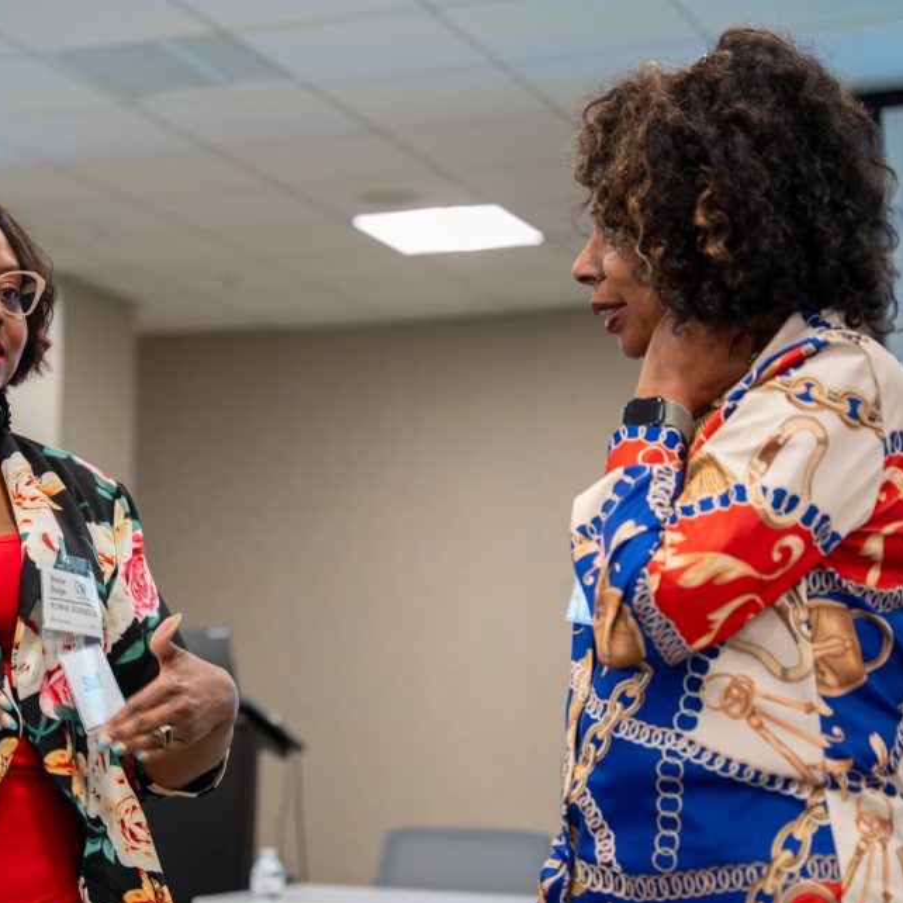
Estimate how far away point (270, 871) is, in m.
4.086
